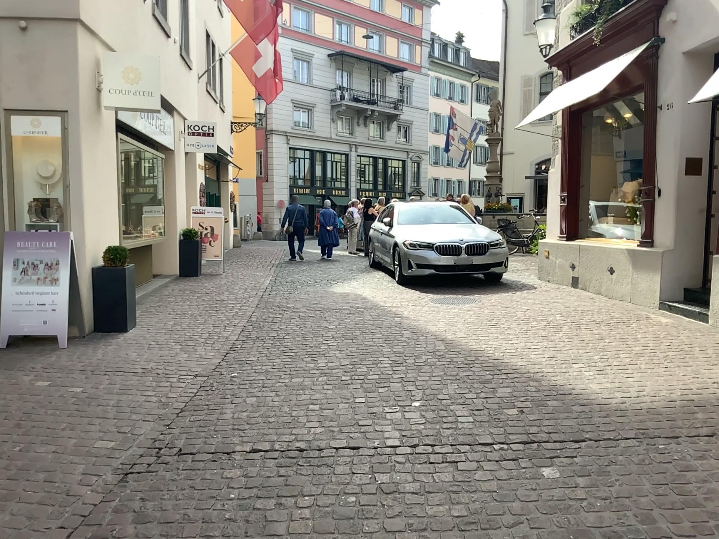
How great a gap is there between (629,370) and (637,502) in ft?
6.67

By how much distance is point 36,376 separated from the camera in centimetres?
475

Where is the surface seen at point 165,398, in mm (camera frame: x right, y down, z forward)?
(-1353, 928, 4320)

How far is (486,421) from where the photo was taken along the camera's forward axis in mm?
3615

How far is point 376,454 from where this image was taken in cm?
323

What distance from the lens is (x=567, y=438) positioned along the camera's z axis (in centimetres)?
329

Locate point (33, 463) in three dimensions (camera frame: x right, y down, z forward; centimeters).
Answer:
(-171, 104, 321)

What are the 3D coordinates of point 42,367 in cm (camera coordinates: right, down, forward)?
(-259, 81, 498)

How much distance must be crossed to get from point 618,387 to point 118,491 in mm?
3178

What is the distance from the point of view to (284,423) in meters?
3.74

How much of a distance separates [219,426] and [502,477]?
5.85 feet

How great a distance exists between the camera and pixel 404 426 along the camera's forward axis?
360 centimetres

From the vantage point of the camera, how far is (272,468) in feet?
10.2

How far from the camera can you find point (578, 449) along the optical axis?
314 cm

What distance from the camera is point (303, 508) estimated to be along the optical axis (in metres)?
2.69
